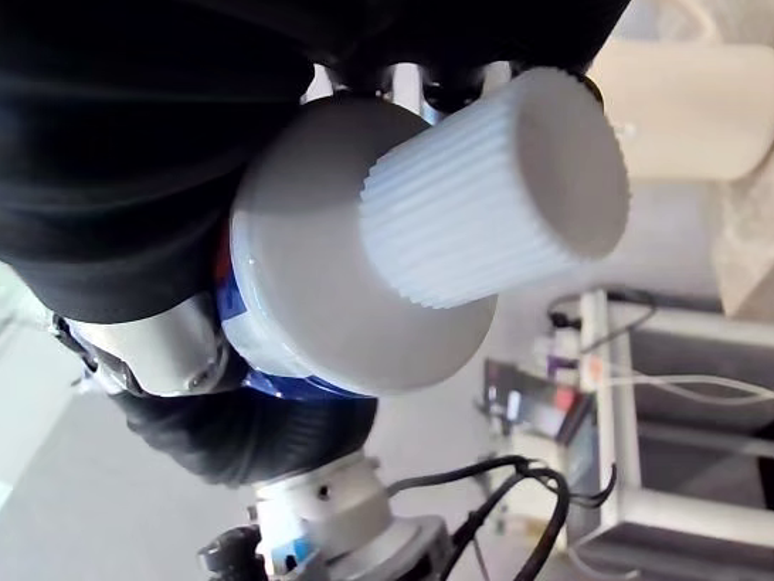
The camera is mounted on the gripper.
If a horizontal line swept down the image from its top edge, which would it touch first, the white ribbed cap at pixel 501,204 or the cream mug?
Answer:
the cream mug
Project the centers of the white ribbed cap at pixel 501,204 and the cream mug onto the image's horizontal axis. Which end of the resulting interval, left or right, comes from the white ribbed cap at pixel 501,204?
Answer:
left
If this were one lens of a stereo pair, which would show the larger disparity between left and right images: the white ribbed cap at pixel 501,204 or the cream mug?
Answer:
the white ribbed cap
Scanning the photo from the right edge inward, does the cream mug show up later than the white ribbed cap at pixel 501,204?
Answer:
no
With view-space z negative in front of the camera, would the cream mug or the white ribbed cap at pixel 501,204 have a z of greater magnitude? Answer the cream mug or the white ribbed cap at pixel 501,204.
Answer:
the cream mug
